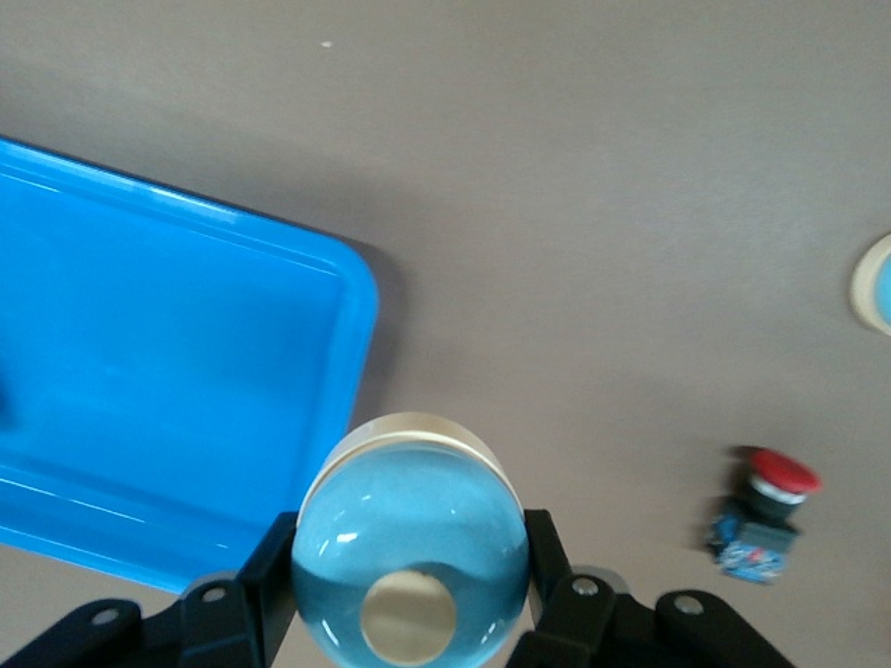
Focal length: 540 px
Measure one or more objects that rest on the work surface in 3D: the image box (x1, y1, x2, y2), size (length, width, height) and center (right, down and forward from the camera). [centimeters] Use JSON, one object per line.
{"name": "small bottle with red cap", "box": [709, 450, 821, 583], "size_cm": [8.0, 3.9, 3.2], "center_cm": [19.6, 11.2, 33.5]}

